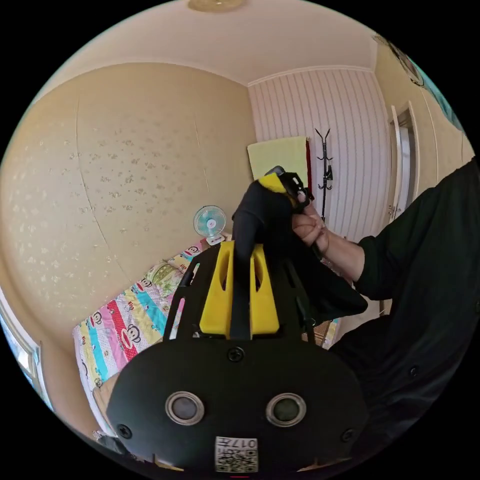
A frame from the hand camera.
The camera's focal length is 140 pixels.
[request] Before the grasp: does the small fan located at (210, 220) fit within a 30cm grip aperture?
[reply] No
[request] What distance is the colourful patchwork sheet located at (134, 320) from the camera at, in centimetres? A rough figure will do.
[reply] The colourful patchwork sheet located at (134, 320) lies at roughly 94cm from the camera.
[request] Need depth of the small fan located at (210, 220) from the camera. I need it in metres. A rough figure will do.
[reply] The small fan located at (210, 220) lies at roughly 1.65m from the camera.
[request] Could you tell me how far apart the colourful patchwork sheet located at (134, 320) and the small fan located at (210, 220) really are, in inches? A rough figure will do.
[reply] Taking depth into account, the colourful patchwork sheet located at (134, 320) and the small fan located at (210, 220) are 54in apart.
